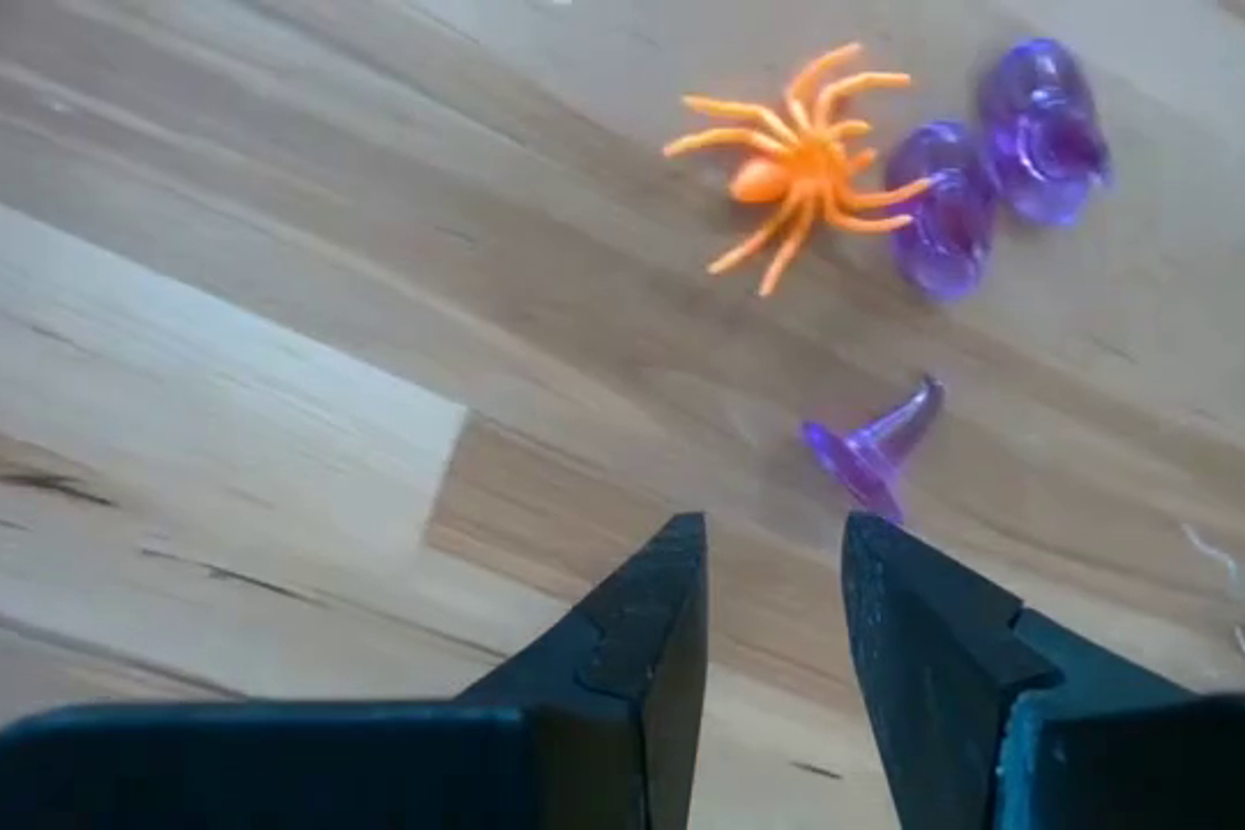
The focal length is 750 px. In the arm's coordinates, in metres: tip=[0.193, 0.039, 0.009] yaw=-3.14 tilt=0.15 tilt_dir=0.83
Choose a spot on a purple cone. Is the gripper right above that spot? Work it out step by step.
Purple cone: pixel (870, 450)
Going straight down, the gripper lands at: (790, 467)
Gap right in the image ≈ 0.013 m
Gap up in the image ≈ 0.004 m
Image right, in the arm's axes = (cos(yaw), sin(yaw)) = (cos(-3.14), sin(-3.14)) = (-1.000, -0.002)
Image up, in the arm's axes = (-sin(yaw), cos(yaw)) = (0.002, -1.000)
Move = gap right · image right + gap up · image up = 0.013 · (-1.000, -0.002) + 0.004 · (0.002, -1.000) = (-0.013, -0.004) m
New position = tip + move = (0.193, 0.039) + (-0.013, -0.004) = (0.180, 0.035) m
Length of the move = √((-0.013)² + (-0.004)²) = 0.014 m
Lined up (within 0.02 m)? 0.014 < 0.02, so yes
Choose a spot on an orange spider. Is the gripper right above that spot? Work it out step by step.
Orange spider: pixel (796, 160)
Going straight down, the gripper lands at: (790, 467)
Gap right in the image ≈ -0.001 m
Gap up in the image ≈ 0.051 m
Image right, in the arm's axes = (cos(yaw), sin(yaw)) = (cos(-3.14), sin(-3.14)) = (-1.000, -0.002)
Image up, in the arm's axes = (-sin(yaw), cos(yaw)) = (0.002, -1.000)
Move = gap right · image right + gap up · image up = -0.001 · (-1.000, -0.002) + 0.051 · (0.002, -1.000) = (0.001, -0.051) m
New position = tip + move = (0.193, 0.039) + (0.001, -0.051) = (0.194, -0.012) m
Length of the move = √(0.001² + (-0.051)²) = 0.051 m
Lined up (within 0.02 m)? 0.051 ≥ 0.02, so no
